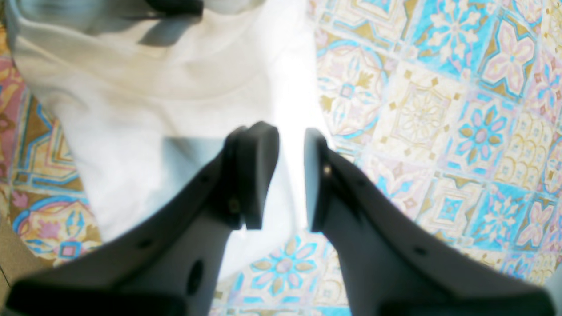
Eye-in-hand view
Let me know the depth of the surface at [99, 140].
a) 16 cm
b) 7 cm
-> a
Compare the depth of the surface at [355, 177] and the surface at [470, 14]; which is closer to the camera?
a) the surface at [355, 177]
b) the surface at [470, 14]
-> a
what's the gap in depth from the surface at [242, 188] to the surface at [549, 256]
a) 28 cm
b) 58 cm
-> a
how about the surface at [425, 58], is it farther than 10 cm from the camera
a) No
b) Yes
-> b
